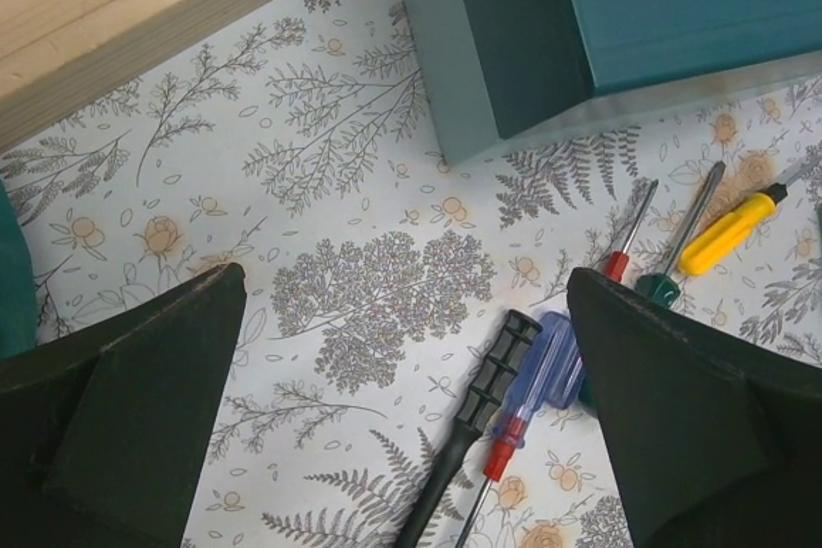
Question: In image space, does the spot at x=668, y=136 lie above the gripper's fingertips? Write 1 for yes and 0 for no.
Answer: 1

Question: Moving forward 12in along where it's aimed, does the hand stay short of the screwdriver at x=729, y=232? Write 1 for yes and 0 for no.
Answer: 0

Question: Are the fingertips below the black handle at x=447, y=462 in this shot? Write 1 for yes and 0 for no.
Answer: 0

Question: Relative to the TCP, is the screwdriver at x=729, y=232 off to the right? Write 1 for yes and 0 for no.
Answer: 1

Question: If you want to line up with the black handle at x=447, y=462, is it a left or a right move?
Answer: right

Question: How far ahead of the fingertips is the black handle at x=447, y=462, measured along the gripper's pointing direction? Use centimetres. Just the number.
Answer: 1

